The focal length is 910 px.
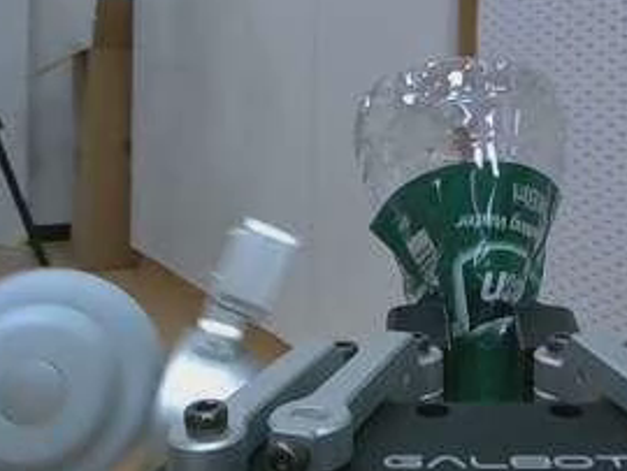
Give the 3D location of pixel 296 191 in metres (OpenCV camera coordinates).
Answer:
(-0.026, -0.077, 1.551)

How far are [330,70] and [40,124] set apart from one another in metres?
1.649

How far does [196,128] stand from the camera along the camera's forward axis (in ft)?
6.614

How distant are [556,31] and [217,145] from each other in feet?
3.467

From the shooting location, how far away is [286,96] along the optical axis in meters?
1.571

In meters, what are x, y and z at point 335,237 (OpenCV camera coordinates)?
(0.037, 0.001, 1.434)

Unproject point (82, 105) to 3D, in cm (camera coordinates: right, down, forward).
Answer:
(-63.7, -36.8, 260.5)

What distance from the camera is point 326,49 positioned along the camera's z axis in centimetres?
142.4

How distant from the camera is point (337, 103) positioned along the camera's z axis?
4.590 ft

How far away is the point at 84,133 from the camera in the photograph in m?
2.557

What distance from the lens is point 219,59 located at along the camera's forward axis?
1867mm

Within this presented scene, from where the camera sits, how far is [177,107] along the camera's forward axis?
83.90 inches

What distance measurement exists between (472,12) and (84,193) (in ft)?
5.611

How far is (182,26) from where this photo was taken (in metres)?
2.065

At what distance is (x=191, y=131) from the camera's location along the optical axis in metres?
2.051
